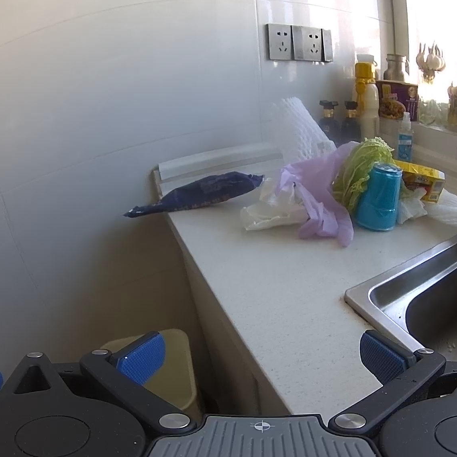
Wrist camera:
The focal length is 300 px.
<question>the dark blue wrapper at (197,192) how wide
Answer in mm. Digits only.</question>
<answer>44</answer>
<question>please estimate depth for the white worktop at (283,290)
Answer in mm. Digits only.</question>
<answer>299</answer>
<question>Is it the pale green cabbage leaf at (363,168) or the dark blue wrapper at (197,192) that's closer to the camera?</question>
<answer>pale green cabbage leaf</answer>
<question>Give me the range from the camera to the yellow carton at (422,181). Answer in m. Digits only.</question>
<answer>0.371</answer>
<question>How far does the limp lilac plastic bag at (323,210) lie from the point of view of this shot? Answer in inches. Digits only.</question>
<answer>14.2</answer>
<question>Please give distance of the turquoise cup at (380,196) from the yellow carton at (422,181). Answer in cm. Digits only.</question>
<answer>8.5</answer>
